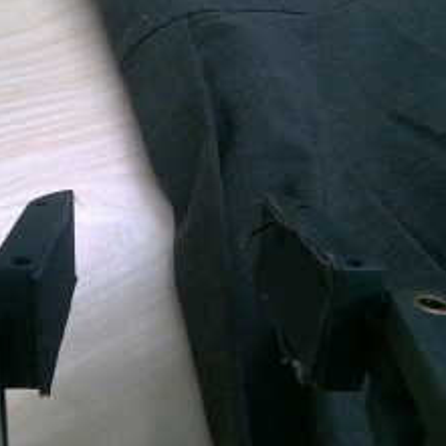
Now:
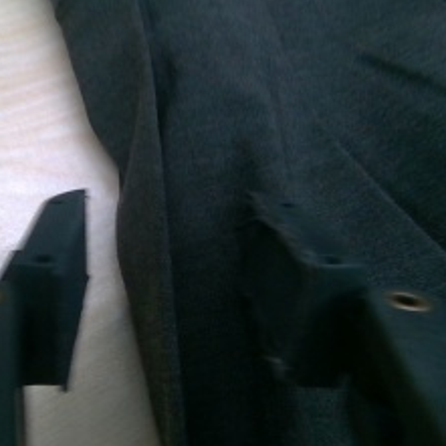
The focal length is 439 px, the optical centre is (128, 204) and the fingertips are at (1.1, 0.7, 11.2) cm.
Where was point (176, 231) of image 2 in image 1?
[233, 260]
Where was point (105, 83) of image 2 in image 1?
[168, 130]
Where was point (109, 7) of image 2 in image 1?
[173, 64]
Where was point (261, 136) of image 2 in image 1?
[304, 181]
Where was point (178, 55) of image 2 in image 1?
[235, 110]
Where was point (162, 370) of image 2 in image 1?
[226, 380]
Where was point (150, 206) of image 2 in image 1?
[214, 239]
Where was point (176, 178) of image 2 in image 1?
[231, 215]
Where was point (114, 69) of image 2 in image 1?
[176, 118]
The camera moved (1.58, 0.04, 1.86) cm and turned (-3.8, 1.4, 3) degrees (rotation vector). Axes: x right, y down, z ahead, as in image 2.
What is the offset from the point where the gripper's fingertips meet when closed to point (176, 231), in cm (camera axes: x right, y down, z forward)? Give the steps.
Same point in image 1: (233, 260)
Lens distortion: small
Without the rotation = (233, 260) rotated by (3.8, -1.4, -3) degrees = (223, 225)
Parallax in x = 223 - 176 = 47 px
Pixels from centre = 223 - 128 = 95 px
Depth = (focal length × move right - pixels from centre × move ahead) / parallax = (439 × 1.58 - 95 × 1.86) / 47 = (693.62 - 176.7) / 47 = 516.92 / 47 = 11.0 cm
Right of the camera = (x - centre x) × depth / focal length = (176 - 128) × 11.0 / 439 = 1.2 cm
Down from the camera = (y - centre y) × depth / focal length = (231 - 204) × 11.0 / 439 = 0.7 cm
Offset = (right, down, depth) - fingertips = (1.2, 0.7, 11.0) - (1.1, 0.7, 11.2) = (0.1, 0.0, -0.2) cm
Between the fingers? yes
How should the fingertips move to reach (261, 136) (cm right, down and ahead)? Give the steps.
Same point in image 1: (304, 181)
Lens distortion: small
Without the rotation = (304, 181) rotated by (3.8, -1.4, -3) degrees = (291, 143)
Parallax in x = 291 - 261 = 30 px
Pixels from centre = 291 - 128 = 163 px
Depth = (focal length × move right - pixels from centre × move ahead) / parallax = (439 × 1.58 - 163 × 1.86) / 30 = (693.62 - 303.18) / 30 = 390.44 / 30 = 13.0 cm
Right of the camera = (x - centre x) × depth / focal length = (261 - 128) × 13.0 / 439 = 3.9 cm
Down from the camera = (y - centre y) × depth / focal length = (136 - 204) × 13.0 / 439 = -2.0 cm
Offset = (right, down, depth) - fingertips = (3.9, -2.0, 13.0) - (1.1, 0.7, 11.2) = (2.8, -2.7, 1.8) cm
Between the fingers? no
